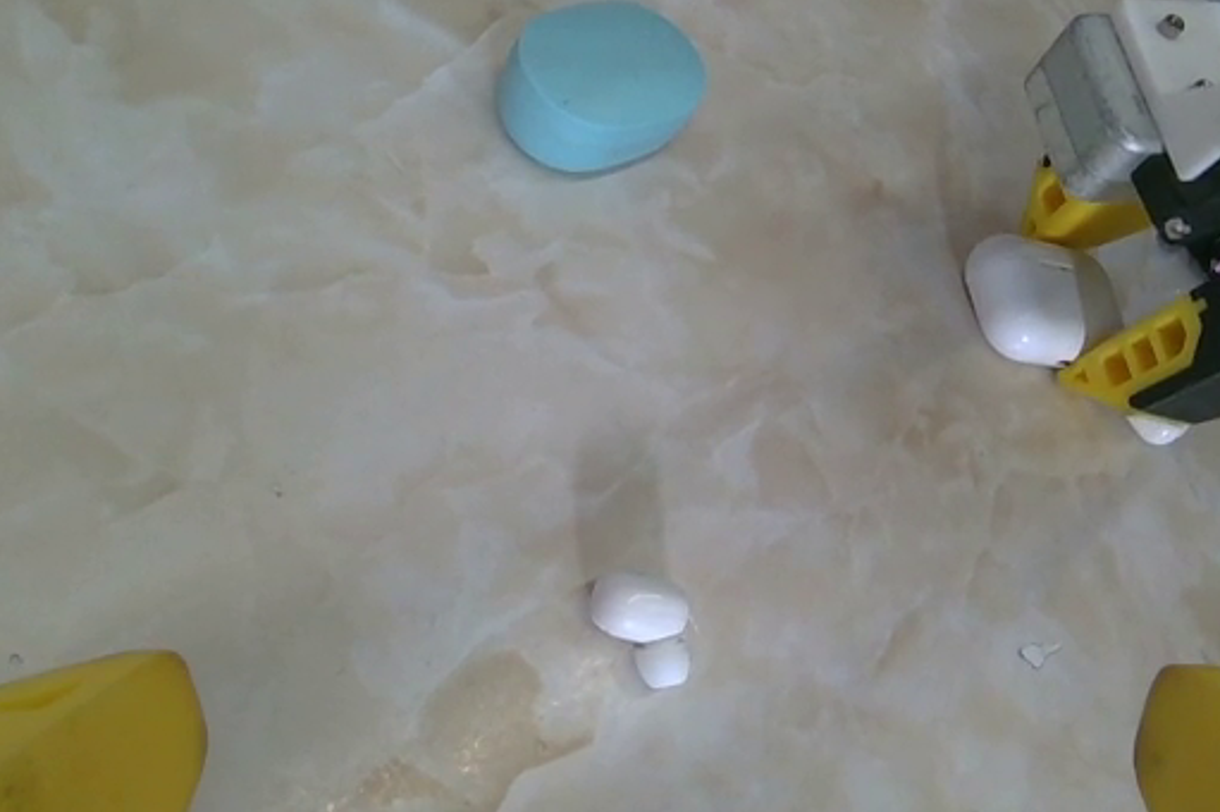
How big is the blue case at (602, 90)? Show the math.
Actual span ≈ 4.9 cm
Edge pixels: (514, 46), (678, 128)
Span in pixels = sqrt((678 - 514)^2 + (128 - 46)^2) = 183 px
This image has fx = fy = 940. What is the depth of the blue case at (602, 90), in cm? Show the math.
Depth = focal length * actual span / span in pixels = 940 * 4.9 / 183 = 25.2 cm
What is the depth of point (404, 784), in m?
0.172
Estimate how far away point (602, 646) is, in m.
0.202
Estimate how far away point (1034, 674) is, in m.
0.255
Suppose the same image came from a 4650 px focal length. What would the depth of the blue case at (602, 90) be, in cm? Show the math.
Depth = focal length * actual span / span in pixels = 4650 * 4.9 / 183 = 124.5 cm
